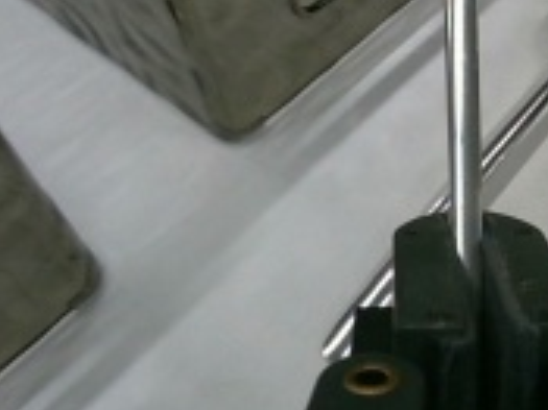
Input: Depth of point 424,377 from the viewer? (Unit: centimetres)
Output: 7.5
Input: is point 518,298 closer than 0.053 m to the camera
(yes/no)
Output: no
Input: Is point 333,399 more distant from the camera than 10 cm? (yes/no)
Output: no
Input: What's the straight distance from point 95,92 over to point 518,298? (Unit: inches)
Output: 8.1
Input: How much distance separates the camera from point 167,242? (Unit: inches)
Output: 8.5
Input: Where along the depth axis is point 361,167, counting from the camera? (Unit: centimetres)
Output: 22.0
